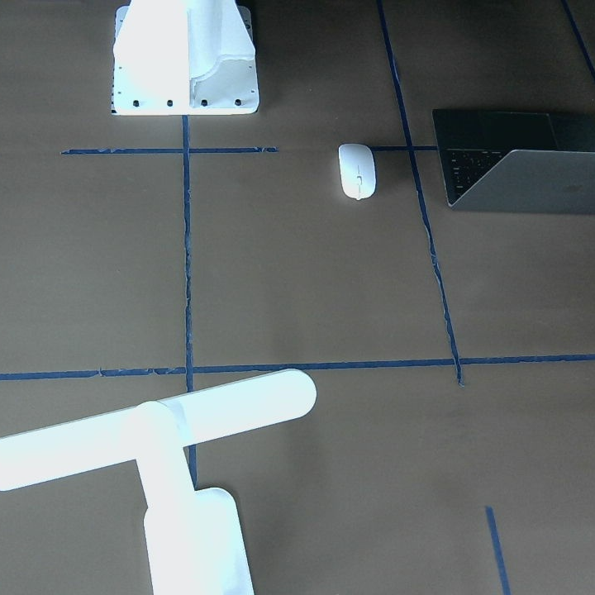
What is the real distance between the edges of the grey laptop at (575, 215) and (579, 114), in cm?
23.1
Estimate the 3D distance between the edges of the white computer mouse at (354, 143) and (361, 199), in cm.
10.9
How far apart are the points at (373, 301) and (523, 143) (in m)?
0.43
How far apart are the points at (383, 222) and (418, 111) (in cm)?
26.1
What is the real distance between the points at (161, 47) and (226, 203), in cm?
29.6
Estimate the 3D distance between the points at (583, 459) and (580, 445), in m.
0.02
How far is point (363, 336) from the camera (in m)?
0.87
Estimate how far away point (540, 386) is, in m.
0.85
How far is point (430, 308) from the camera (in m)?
0.89
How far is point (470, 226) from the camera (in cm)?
96.3
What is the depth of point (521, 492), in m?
0.78
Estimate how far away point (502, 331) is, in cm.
88.4
